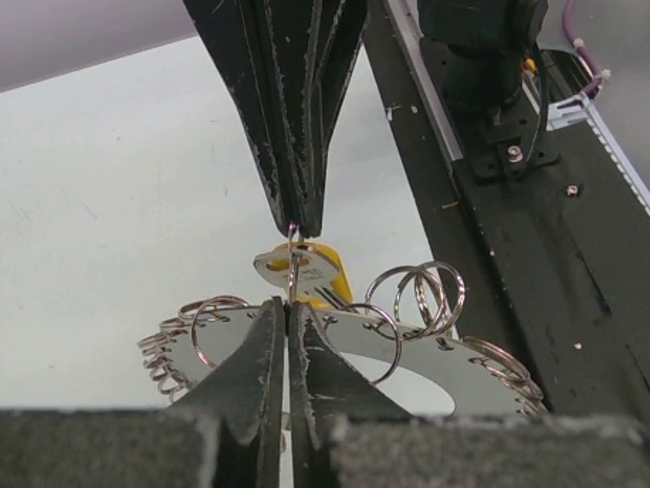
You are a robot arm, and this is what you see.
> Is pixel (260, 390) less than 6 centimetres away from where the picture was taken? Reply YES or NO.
NO
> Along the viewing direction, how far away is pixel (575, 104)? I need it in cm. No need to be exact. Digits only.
50
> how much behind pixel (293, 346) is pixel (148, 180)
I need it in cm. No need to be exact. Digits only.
44
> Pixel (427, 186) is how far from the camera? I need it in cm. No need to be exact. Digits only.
49
